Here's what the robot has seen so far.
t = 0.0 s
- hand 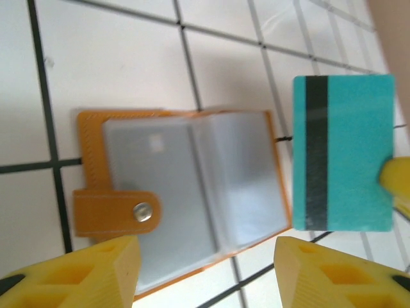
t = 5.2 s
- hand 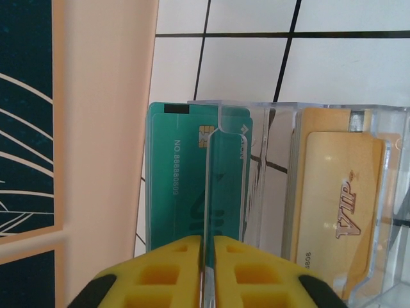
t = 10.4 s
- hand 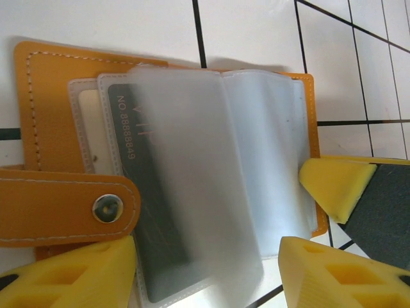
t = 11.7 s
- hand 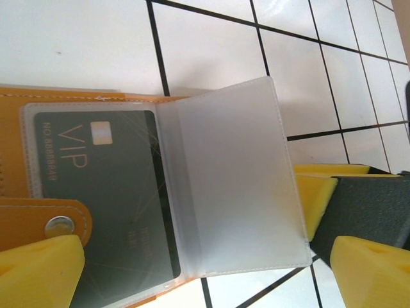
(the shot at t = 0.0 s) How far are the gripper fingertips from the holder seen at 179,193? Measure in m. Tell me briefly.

Roughly 0.064 meters.

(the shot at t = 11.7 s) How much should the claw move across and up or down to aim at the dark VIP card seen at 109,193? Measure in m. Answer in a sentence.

Move 0.045 meters to the left and 0.006 meters up to align with the dark VIP card seen at 109,193.

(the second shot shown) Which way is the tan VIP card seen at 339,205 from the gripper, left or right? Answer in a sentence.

Pretty sure it's right.

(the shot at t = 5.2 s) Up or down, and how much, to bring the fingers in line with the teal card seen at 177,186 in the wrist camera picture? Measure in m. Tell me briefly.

Roughly 0.005 meters up.

